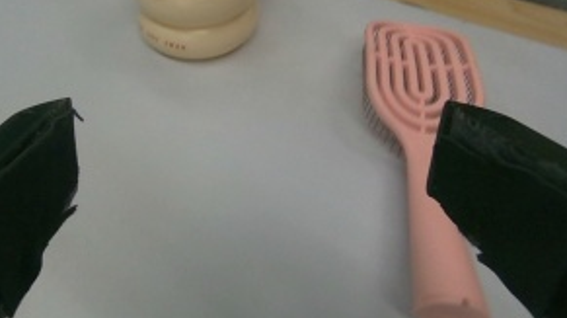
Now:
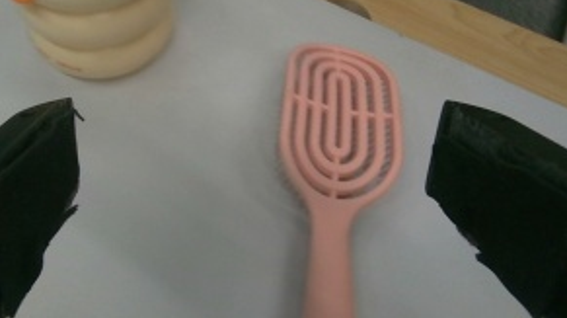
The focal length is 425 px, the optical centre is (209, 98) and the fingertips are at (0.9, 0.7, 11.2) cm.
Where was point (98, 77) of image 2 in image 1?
[195, 57]
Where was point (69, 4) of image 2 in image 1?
out of view
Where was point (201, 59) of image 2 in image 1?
[283, 45]
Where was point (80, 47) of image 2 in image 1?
[184, 26]
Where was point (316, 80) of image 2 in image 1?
[393, 44]
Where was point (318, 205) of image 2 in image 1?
[410, 140]
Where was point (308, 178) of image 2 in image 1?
[399, 116]
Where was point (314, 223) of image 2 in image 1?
[408, 157]
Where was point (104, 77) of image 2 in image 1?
[200, 57]
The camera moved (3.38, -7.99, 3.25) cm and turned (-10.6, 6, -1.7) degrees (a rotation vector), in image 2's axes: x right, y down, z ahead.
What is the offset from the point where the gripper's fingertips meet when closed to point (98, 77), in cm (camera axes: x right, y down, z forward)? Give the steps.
Same point in image 1: (195, 57)
Lens distortion: small
With the camera's turn undone = (195, 57) rotated by (10.6, -6, 1.7) degrees = (151, -27)
Parallax in y = -27 − 77 = -104 px
Pixels from centre = -27 − 98 = -125 px
Depth = (focal length × move down − pixels from centre × move ahead) ÷ parallax = (425 × (-7.99) − (-125) × 3.25) ÷ (-104) = (-3395.75 − (-406.25)) ÷ (-104) = -2989.5 ÷ (-104) = 28.7 cm
Right of the camera = (x − centre x) × depth ÷ focal length = (98 − 209) × 28.7 ÷ 425 = -7.5 cm
Down from the camera = (y − centre y) × depth ÷ focal length = (77 − 98) × 28.7 ÷ 425 = -1.4 cm
From the fingertips = (right, down, depth) − fingertips = (-7.5, -1.4, 28.7) − (0.9, 0.7, 11.2) = (-8.4, -2.1, 17.5) cm
Is that point where the fingertips would close? no
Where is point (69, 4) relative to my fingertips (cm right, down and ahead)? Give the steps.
Same point in image 1: out of view, so can't triangulate
Estimated depth ≈ 23.2 cm
Right of the camera = (x − centre x) × depth ÷ focal length = (69 − 209) × 23.2 ÷ 425 = -7.6 cm
Down from the camera = (y − centre y) × depth ÷ focal length = (4 − 98) × 23.2 ÷ 425 = -5.1 cm
From the fingertips = (right, down, depth) − fingertips = (-7.6, -5.1, 23.2) − (0.9, 0.7, 11.2) = (-8.5, -5.8, 12.0) cm
Is that point where the fingertips would close? no
